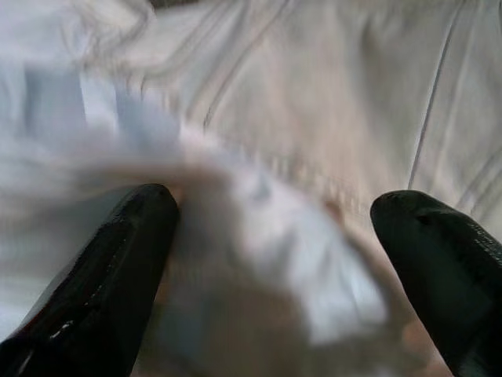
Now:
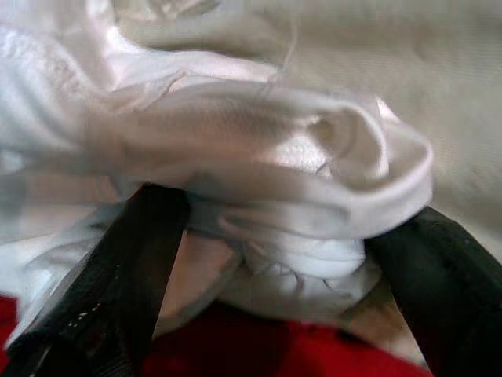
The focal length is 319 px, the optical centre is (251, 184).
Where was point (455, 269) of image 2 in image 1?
on the gripper
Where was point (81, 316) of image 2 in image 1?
on the gripper
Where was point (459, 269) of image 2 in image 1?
on the gripper
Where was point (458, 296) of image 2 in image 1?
on the gripper
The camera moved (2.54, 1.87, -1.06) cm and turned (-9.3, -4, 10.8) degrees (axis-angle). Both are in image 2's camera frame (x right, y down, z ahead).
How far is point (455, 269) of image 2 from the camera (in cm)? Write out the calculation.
Match in image 1: it moves with the camera, so can't triangulate
Depth ≈ 6.3 cm
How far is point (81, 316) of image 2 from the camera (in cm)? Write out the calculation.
Match in image 1: it moves with the camera, so can't triangulate
Depth ≈ 5.4 cm
